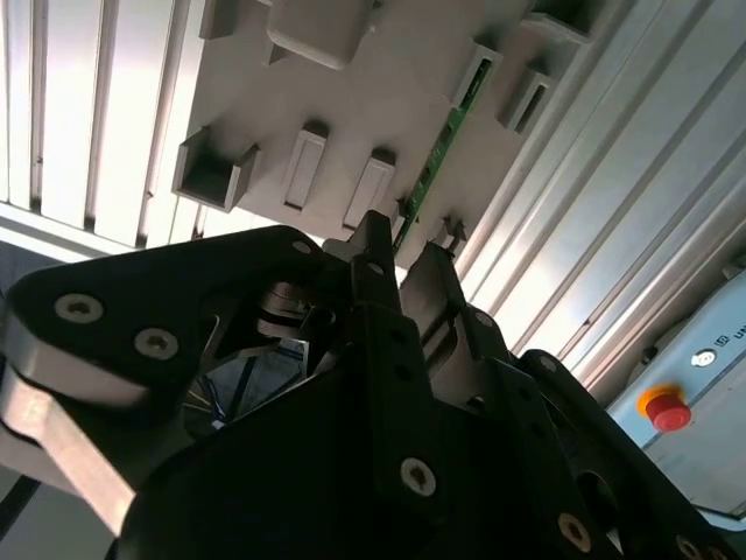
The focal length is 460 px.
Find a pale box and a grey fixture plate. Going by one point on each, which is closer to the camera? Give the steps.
Pale box: pixel (317, 23), depth ≈ 14.6 cm
Grey fixture plate: pixel (385, 105), depth ≈ 29.0 cm
Compare the depths: 14.6 < 29.0
Closer to the camera: pale box
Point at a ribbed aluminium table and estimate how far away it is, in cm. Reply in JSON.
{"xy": [70, 117], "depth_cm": 30.9}
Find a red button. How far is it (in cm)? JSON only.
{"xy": [667, 411], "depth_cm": 34.8}
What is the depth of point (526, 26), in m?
0.264
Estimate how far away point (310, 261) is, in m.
0.114
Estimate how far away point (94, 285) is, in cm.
7.7
